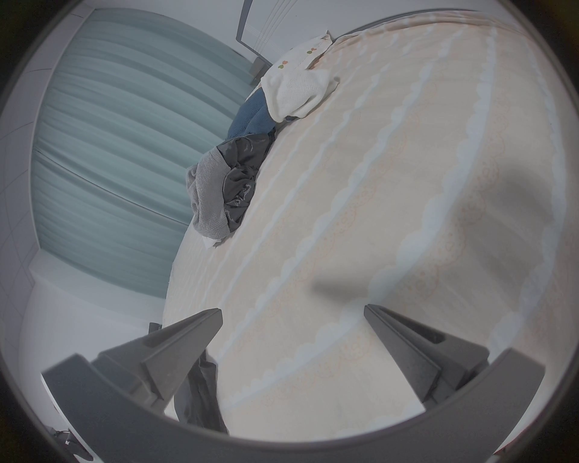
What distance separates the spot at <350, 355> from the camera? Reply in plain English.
The spot at <350, 355> is at a depth of 0.085m.
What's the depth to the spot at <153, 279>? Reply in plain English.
From where the picture was taken, the spot at <153, 279> is about 1.777m away.
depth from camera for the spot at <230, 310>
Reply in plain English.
From the lens, the spot at <230, 310> is about 0.220m away.
